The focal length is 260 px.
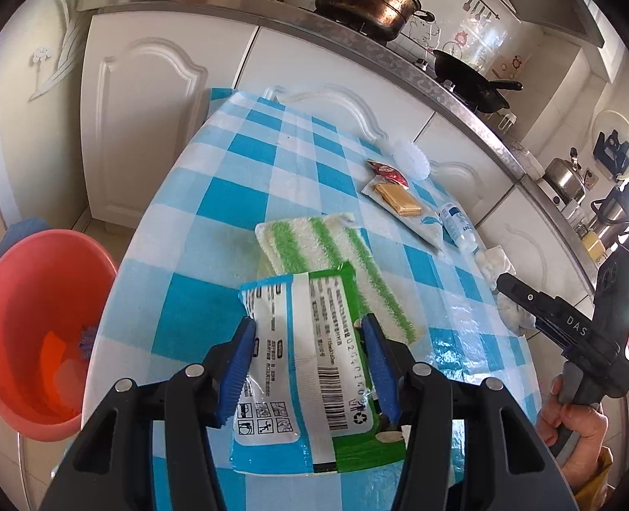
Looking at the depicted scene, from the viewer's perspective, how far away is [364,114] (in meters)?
0.473

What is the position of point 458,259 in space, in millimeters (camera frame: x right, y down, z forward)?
(236, 7, 368)

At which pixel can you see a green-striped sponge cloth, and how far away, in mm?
(325, 251), 188 mm

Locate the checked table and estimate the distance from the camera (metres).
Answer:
(229,185), 0.221 metres

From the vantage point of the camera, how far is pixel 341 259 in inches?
7.41

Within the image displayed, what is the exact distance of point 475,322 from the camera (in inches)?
11.04

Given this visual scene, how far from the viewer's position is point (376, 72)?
399 millimetres

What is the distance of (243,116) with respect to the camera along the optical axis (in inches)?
13.09

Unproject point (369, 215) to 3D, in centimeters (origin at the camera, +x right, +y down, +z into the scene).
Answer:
(6.8, -5.0, 30.4)

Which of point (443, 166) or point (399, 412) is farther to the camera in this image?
point (443, 166)

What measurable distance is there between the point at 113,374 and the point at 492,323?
0.435 m

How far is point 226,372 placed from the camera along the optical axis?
75mm

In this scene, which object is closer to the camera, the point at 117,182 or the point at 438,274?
the point at 438,274

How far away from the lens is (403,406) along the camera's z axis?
0.210 ft

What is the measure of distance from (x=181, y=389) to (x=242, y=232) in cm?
14.5

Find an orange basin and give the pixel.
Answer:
(39, 338)

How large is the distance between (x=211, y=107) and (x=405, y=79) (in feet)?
1.227

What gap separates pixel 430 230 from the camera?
1.087 ft

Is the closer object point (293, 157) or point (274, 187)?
point (274, 187)

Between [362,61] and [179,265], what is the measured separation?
1.562 ft
